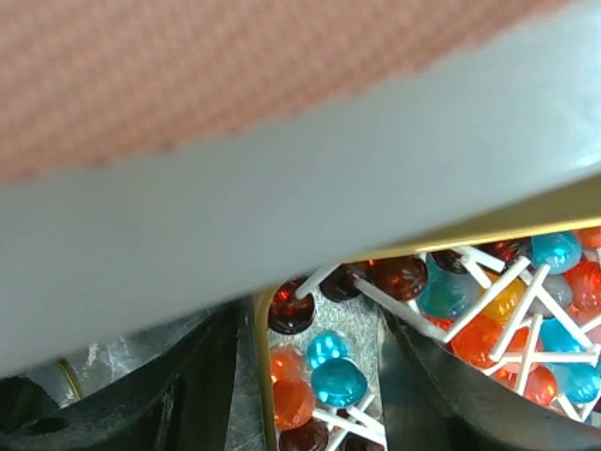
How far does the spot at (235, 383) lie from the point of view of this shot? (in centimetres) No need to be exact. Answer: Maybe 16 centimeters.
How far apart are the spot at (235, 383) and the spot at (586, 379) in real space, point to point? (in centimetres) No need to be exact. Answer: I'd say 10 centimeters.
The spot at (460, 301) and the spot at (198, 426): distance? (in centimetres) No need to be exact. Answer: Close to 7 centimeters.
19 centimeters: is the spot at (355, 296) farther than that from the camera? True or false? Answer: False.
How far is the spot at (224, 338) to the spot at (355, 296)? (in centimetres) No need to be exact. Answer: Close to 4 centimeters.
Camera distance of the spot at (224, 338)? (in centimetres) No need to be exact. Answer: The depth is 13 centimeters.
